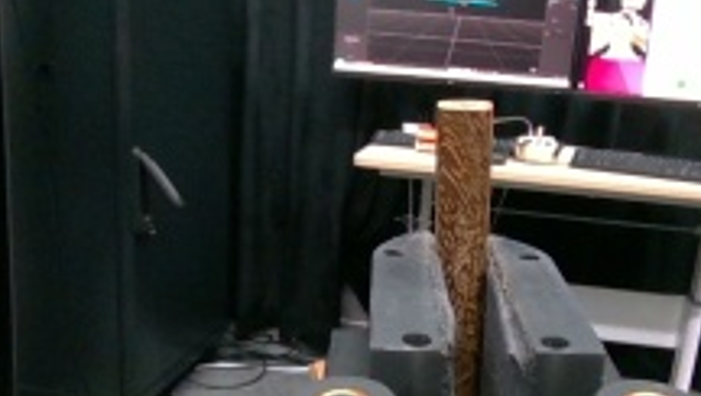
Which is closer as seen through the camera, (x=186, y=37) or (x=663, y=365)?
(x=186, y=37)

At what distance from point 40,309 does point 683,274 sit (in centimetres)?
165.6

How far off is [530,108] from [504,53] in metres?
0.239

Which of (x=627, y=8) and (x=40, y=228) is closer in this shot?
(x=40, y=228)

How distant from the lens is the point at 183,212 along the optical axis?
183.9 cm

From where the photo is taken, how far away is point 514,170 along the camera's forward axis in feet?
4.792

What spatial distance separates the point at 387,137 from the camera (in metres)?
1.688

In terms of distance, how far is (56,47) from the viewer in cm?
151.7

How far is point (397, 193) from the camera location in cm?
213.2

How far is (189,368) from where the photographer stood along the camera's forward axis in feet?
6.576

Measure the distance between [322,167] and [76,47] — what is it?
2.680ft

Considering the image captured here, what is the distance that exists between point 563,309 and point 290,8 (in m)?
2.096

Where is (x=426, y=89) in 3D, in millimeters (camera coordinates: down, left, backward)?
(-302, -220, -2029)

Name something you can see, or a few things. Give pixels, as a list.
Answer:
- chopstick (459, 355)

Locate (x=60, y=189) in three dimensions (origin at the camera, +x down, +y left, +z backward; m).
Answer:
(-0.013, 0.621, -1.564)

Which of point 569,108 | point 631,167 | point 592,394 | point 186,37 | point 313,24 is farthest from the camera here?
point 313,24

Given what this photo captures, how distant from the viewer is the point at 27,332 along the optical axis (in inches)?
64.14

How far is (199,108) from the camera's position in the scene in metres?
1.870
